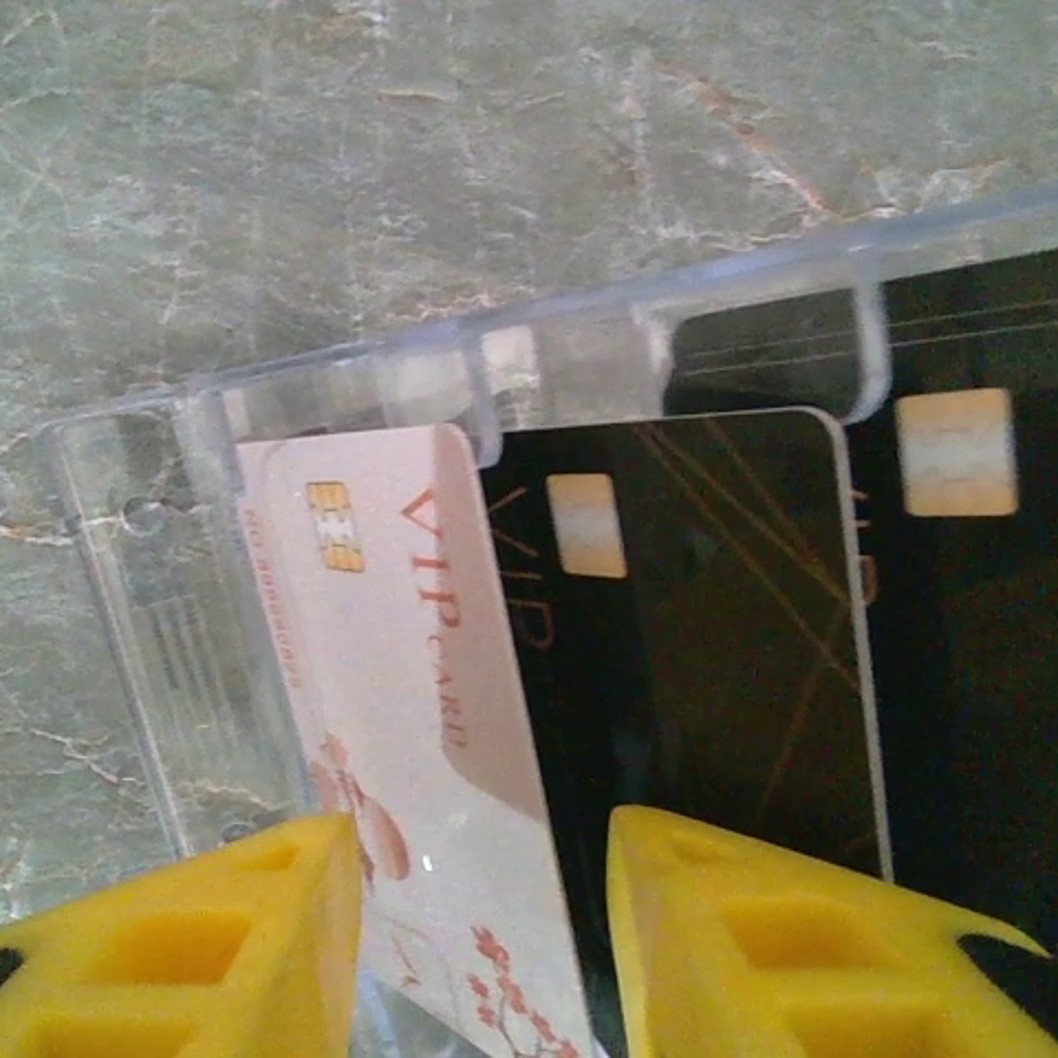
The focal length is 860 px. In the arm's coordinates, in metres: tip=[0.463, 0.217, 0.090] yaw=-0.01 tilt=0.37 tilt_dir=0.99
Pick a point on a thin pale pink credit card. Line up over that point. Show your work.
Thin pale pink credit card: at (369, 541)
Going straight down, the gripper lands at: (466, 809)
Offset right in the picture ~ -0.009 m
Offset up in the picture ~ 0.031 m
Picture right, in the arm's axes = (cos(yaw), sin(yaw)) = (cos(-0.01), sin(-0.01)) = (1.000, -0.010)
Picture up, in the arm's axes = (-sin(yaw), cos(yaw)) = (0.010, 1.000)
Move = offset right * picture right + offset up * picture up = -0.009 * (1.000, -0.010) + 0.031 * (0.010, 1.000) = (-0.009, 0.031) m
New position = tip + move = (0.463, 0.217) + (-0.009, 0.031) = (0.454, 0.248) m
Distance to move = sqrt((-0.009)**2 + 0.031**2) = 0.032 m
Lined up before the move (within 0.02 m)? 0.032 >= 0.02, so no
